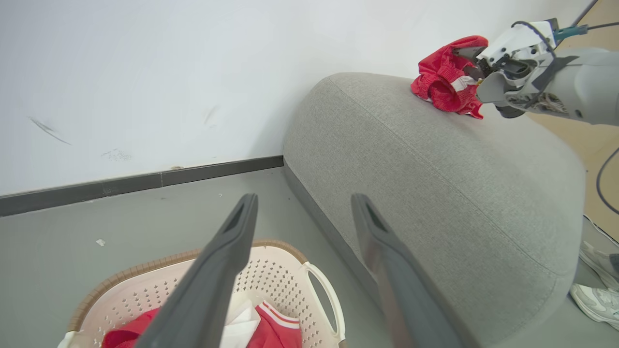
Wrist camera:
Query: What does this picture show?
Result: A robot arm holds a red cloth item over a grey padded piece of furniture, while a light-coloured basket with red and white fabric sits on the floor below, seen between the fingers of another gripper.
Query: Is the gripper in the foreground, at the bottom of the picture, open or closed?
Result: Open
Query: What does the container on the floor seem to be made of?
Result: Plastic
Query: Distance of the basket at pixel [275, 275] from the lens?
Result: 39.8 cm
